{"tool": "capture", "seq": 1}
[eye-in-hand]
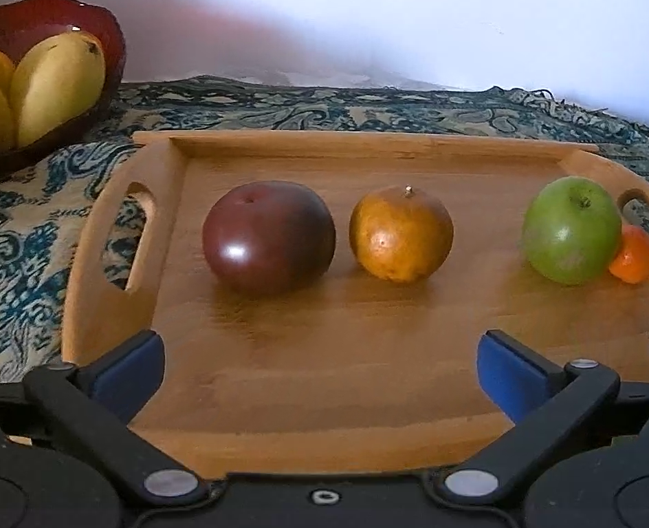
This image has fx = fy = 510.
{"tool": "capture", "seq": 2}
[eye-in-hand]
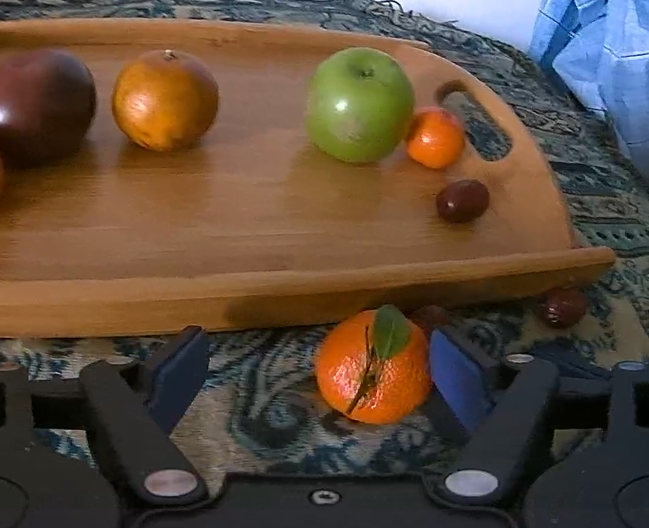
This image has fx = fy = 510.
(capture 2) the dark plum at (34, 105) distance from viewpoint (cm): 19.5
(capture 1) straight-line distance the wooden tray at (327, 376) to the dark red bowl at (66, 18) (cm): 44.7
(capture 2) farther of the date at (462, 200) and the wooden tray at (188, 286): date
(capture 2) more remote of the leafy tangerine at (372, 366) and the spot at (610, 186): spot at (610, 186)
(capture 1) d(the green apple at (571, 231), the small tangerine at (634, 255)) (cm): 5.9
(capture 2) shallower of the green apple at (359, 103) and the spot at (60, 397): spot at (60, 397)
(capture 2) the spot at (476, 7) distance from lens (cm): 66.8
